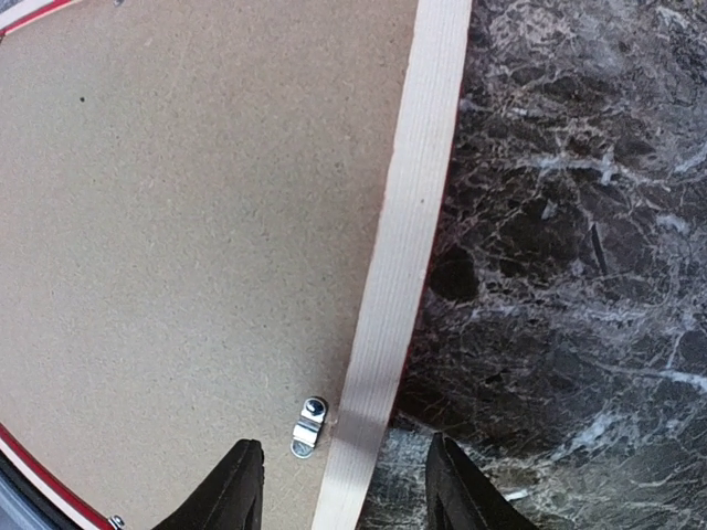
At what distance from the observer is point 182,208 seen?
4.99 inches

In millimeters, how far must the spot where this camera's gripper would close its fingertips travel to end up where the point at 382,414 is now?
25

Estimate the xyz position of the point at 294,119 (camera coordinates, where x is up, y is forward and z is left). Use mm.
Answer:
(47, 114, 16)

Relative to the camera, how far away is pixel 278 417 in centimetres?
12.4

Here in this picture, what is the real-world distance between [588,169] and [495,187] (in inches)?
1.29

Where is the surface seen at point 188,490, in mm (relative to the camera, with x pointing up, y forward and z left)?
(-102, 140, 70)

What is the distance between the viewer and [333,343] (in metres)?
0.117

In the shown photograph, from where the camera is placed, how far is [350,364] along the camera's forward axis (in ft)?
0.380

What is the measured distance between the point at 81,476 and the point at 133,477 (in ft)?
0.190

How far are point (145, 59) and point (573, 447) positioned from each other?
22.6 cm

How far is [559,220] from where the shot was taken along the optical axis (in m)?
0.105

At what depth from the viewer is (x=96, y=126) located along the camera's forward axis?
13.7 cm

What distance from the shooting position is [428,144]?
105 mm

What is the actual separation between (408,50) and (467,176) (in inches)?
1.74

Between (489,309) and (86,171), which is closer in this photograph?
(489,309)

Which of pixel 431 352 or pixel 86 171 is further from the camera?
pixel 86 171

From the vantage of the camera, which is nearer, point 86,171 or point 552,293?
point 552,293

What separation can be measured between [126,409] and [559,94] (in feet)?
0.697

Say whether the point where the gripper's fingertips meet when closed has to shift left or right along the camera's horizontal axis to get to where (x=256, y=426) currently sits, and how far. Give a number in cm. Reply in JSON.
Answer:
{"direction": "left", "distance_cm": 3.2}

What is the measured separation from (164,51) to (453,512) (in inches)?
7.17

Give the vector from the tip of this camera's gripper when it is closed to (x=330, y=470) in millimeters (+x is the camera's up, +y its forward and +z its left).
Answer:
(-21, 28, 5)

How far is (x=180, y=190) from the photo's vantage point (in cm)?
12.7

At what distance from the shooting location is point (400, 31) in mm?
104

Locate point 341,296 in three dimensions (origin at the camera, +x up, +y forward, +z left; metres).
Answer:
(-0.009, 0.115, 0.000)

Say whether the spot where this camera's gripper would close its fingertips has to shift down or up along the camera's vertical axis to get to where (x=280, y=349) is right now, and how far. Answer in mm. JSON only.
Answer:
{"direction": "up", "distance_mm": 24}
